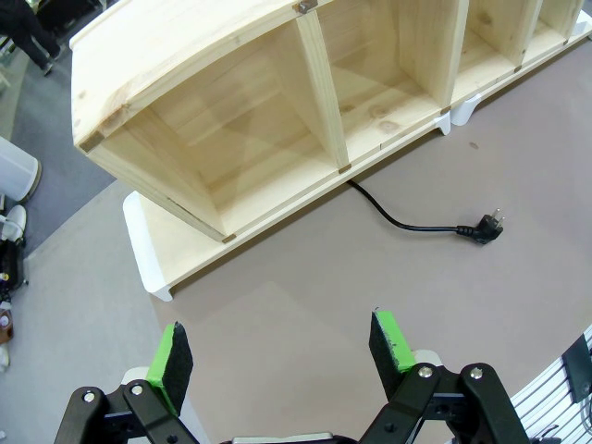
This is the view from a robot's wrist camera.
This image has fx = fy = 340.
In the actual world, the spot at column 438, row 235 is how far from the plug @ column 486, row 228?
0.072 m.
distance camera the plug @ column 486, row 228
0.420 m.
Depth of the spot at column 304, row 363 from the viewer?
0.453 m.
